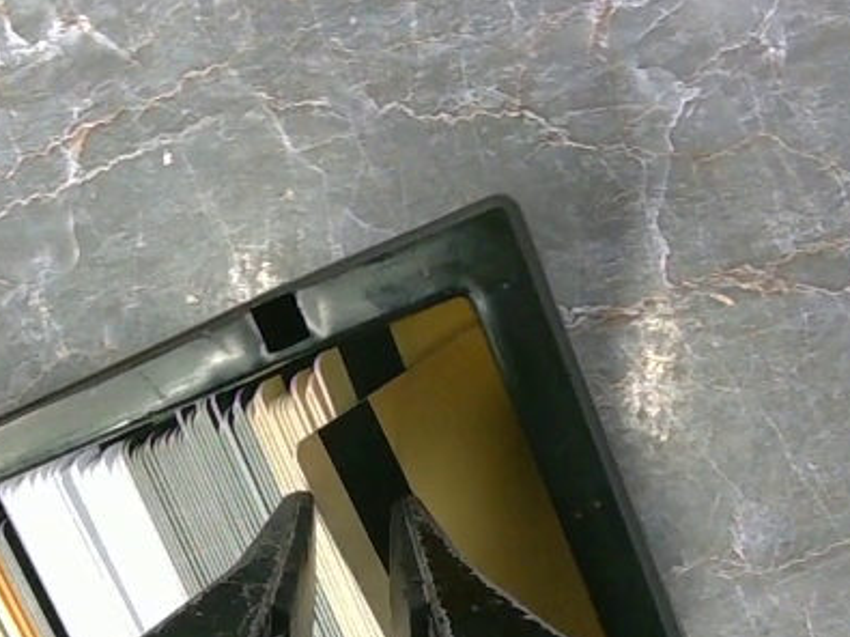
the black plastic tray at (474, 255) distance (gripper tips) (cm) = 5.8
